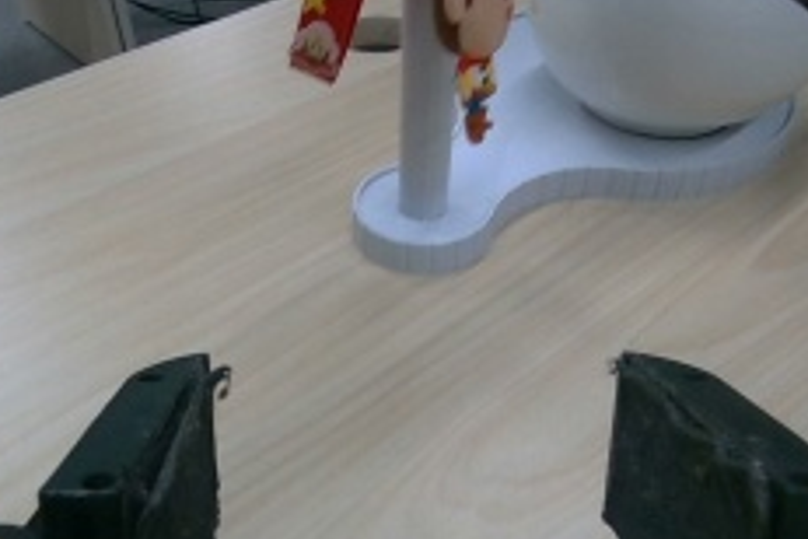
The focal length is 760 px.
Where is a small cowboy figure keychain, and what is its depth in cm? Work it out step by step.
Pixel: (463, 22)
Opposite edges: (439, 35), (502, 38)
Apparent span = √((502 − 439)² + (38 − 35)²) = 63 px
Real span ≈ 2.0 cm
Distance from the camera = focal length × real span / apparent span = 760 × 2.0 / 63 = 24.1 cm
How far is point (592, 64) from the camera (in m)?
0.308
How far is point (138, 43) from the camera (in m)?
1.735
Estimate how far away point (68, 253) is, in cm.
31.5
